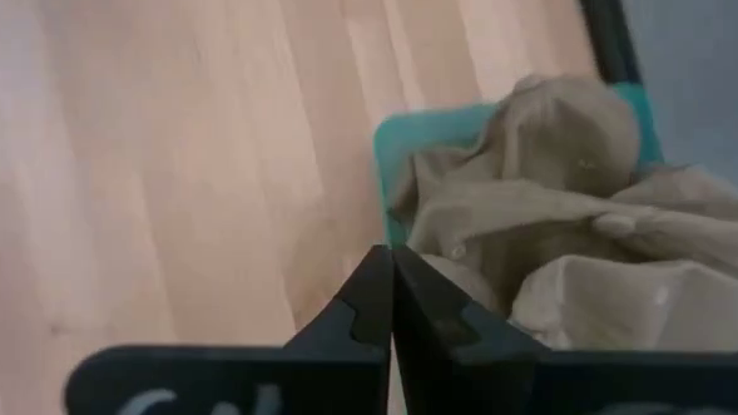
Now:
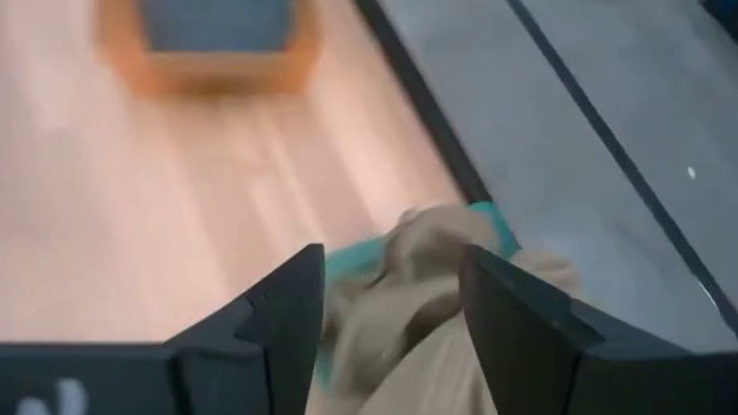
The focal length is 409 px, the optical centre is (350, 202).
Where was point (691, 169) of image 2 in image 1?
out of view
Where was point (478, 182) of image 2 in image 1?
[628, 57]
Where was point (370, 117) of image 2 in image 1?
out of view
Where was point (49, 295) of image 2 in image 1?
[152, 115]
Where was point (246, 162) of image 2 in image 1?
[349, 2]
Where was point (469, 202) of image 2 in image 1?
[607, 86]
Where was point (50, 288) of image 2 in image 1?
[153, 109]
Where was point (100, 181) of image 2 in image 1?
[200, 6]
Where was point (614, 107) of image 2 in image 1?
out of view
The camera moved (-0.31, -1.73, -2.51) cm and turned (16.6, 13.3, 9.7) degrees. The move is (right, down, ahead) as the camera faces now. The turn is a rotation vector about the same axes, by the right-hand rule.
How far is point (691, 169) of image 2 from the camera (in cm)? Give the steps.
Match in image 1: out of view, so can't triangulate
Depth ~ 168.4 cm
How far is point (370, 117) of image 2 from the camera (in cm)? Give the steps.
Match in image 1: out of view, so can't triangulate
Depth ~ 42.3 cm
